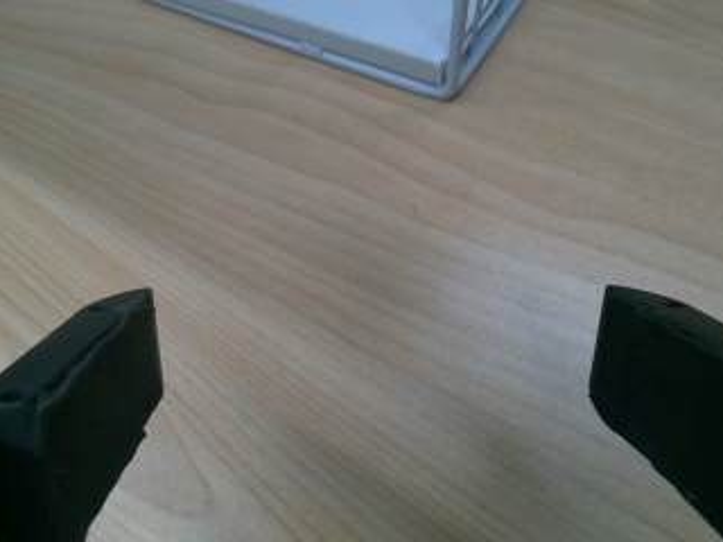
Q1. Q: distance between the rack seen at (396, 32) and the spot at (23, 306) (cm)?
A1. 16 centimetres.

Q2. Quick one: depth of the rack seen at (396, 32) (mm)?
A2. 185 millimetres.

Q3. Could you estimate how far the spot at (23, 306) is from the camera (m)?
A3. 0.15 metres.

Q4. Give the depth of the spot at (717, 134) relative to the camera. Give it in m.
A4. 0.17 metres.

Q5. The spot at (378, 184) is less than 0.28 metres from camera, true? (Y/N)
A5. Y.

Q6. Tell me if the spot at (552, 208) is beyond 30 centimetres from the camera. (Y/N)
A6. N.

